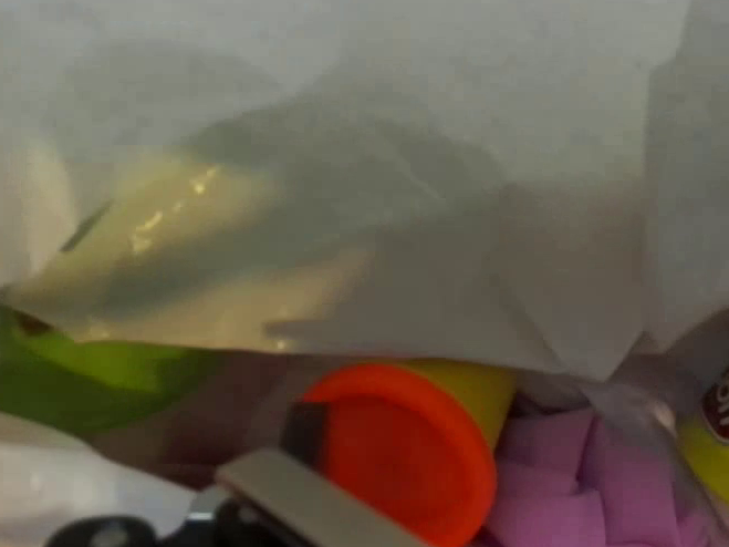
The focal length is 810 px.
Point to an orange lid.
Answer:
(404, 452)

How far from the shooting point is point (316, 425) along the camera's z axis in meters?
0.140

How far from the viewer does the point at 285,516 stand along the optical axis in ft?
0.341

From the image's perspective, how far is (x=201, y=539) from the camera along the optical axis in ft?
0.363

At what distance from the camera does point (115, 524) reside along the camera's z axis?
10.2 cm

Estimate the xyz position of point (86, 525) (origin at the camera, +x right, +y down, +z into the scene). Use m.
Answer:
(-0.035, 0.032, 0.102)

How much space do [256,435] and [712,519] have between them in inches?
5.66

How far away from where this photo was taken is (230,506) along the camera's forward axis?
0.112 m

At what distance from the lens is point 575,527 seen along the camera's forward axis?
0.725ft

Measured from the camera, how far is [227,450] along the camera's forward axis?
257 mm

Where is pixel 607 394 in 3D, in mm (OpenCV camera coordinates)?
(73, 36, 239)

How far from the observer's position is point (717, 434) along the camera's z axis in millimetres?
224
